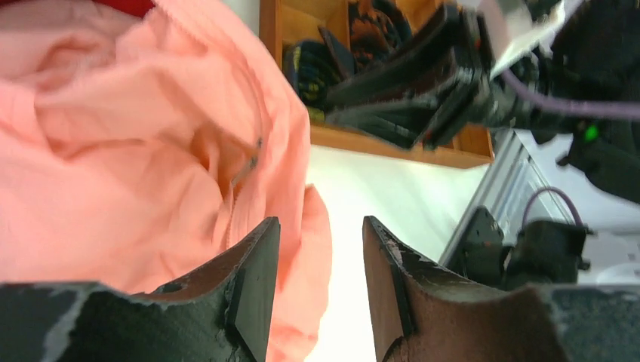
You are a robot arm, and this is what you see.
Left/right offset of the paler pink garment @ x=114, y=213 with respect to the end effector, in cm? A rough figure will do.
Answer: About 13 cm to the left.
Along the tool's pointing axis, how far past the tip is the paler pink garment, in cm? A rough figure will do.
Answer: It's 4 cm.
